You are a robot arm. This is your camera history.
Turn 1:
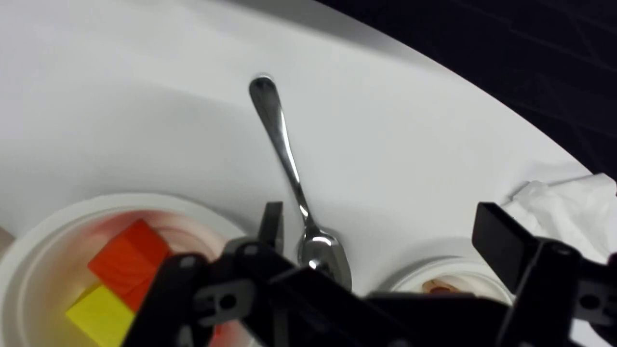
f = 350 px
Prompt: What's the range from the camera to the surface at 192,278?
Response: approximately 0.100m

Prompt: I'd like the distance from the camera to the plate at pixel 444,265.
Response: approximately 0.283m

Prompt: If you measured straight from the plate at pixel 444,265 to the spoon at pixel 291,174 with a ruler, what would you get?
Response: approximately 0.143m

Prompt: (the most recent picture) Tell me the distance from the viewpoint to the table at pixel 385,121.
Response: approximately 0.263m

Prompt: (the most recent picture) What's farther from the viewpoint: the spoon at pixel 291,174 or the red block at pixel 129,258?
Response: the spoon

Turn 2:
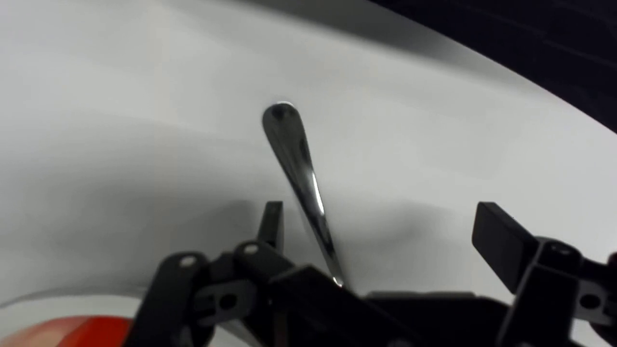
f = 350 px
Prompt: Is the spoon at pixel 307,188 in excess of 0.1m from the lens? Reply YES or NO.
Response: YES

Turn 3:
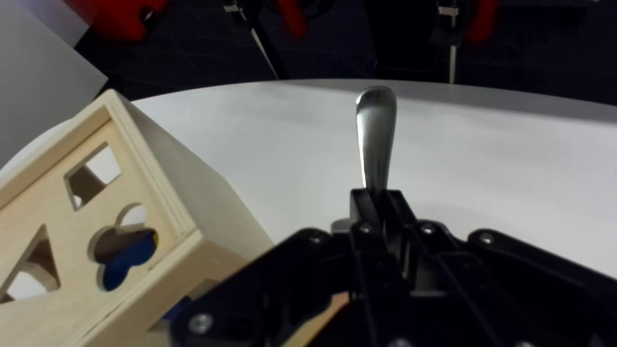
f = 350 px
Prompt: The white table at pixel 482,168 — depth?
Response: approximately 0.272m

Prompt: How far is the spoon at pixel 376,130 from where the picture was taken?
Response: approximately 0.172m

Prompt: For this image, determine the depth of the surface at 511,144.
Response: approximately 0.274m

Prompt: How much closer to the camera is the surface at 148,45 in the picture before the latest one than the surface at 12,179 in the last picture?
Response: 0.058m

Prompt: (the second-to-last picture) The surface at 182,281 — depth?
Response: approximately 0.098m

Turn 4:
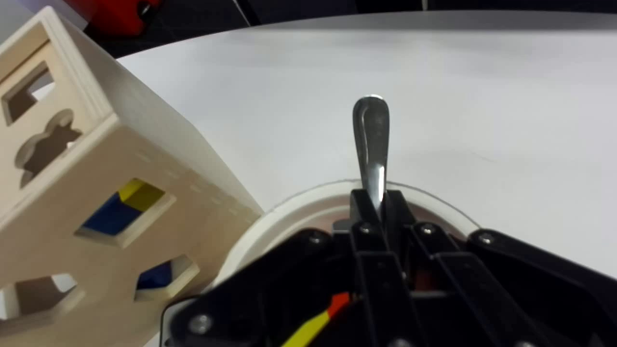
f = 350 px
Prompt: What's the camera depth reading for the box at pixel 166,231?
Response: approximately 0.192m

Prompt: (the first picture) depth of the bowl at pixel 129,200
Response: approximately 0.221m

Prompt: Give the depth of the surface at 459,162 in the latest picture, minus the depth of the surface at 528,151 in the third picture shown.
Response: -0.038m

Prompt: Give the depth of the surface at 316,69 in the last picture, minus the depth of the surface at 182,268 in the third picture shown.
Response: 0.150m

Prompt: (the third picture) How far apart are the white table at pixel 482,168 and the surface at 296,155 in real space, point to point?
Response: approximately 0.156m

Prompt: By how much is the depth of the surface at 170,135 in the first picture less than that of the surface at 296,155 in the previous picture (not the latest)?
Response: 0.090m

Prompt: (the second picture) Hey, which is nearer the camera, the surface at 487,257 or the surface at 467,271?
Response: the surface at 487,257

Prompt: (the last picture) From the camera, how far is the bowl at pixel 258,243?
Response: approximately 0.187m

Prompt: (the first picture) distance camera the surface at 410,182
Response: approximately 0.276m

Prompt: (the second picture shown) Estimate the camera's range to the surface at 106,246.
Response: approximately 0.171m

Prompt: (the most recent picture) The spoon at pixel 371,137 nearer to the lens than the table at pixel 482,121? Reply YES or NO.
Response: YES

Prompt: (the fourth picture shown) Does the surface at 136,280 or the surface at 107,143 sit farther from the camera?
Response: the surface at 136,280

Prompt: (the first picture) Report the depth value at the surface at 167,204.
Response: approximately 0.230m

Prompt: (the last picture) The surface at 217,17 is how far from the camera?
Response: approximately 1.640m

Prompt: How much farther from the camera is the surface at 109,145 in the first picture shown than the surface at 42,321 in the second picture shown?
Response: 0.064m

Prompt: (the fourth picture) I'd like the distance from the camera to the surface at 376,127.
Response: approximately 0.179m

